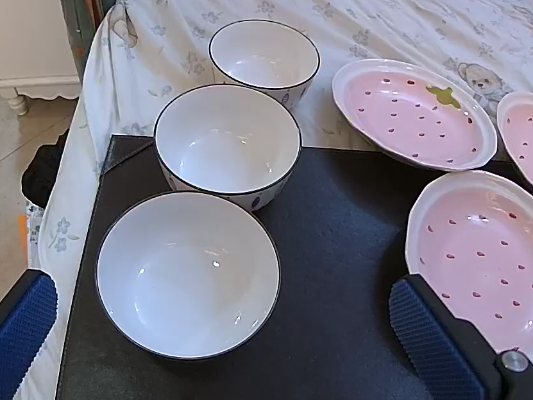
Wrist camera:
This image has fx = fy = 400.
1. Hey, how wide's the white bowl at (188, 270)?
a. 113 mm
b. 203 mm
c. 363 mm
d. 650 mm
a
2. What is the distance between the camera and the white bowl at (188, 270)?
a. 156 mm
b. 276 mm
b
